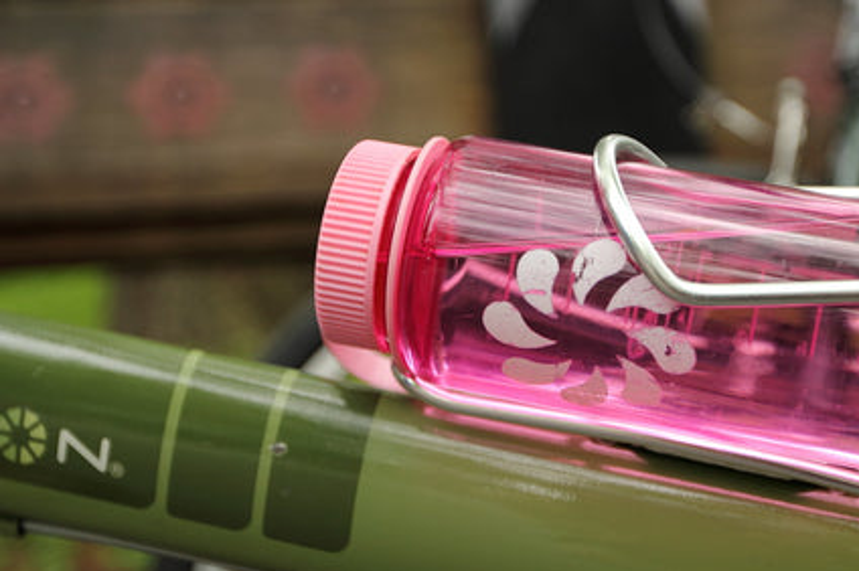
1. How far into the scene is the spot at (51, 519), counting from the camera? Answer in a sentence.
It's 416 millimeters away.
2. Range to the ribbed bottle cap at (355, 239)? Answer in a sentence.
The depth is 383 millimeters.
3. For this image, is the spot at (148, 448) less than 900 millimeters away from the camera? Write 1 for yes and 0 for no.
1
